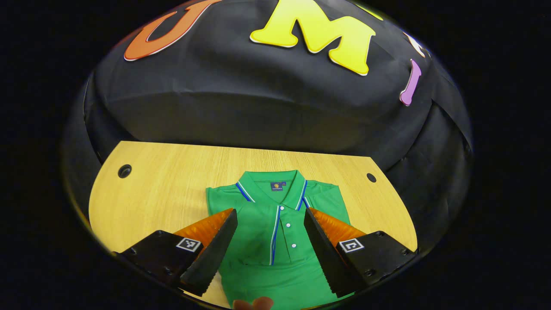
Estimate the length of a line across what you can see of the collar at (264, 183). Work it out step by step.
Physical size ≈ 15.8 cm
Edge pixels: (239, 179), (304, 191)
Size in the image = √((304 − 239)² + (191 − 179)²) = 66 px
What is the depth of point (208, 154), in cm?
35.1
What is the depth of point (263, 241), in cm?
20.7
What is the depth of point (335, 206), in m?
0.295
